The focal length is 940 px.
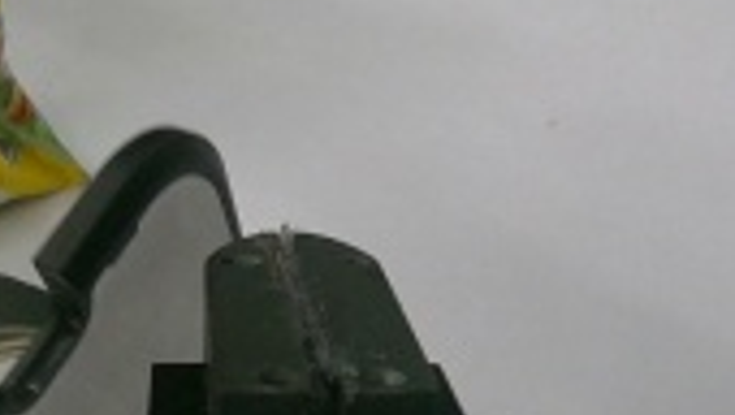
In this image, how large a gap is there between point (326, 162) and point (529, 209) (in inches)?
2.69

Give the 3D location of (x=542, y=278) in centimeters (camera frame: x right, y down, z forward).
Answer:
(4.8, 2.1, 27.8)

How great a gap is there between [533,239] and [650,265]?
32 millimetres

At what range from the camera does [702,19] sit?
1.083 feet

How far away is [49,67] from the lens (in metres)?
0.375

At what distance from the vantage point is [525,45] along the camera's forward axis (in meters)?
0.337

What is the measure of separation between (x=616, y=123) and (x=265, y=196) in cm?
11.2

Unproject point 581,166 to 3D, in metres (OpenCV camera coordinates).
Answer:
(0.063, -0.012, 0.300)

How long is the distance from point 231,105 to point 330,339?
0.866 ft

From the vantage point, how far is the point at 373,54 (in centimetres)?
34.7

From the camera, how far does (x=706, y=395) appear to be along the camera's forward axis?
24.9cm

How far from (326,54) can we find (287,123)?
3.5 centimetres

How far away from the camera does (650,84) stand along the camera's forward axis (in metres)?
0.316

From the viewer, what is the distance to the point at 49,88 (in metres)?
0.368

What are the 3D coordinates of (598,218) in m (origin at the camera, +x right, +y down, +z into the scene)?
(0.065, 0.004, 0.288)

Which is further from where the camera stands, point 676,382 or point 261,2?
point 261,2

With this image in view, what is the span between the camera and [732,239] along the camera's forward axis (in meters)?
0.277

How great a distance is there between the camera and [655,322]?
10.41 inches

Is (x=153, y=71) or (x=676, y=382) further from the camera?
(x=153, y=71)

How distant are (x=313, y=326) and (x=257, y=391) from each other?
0.042 feet
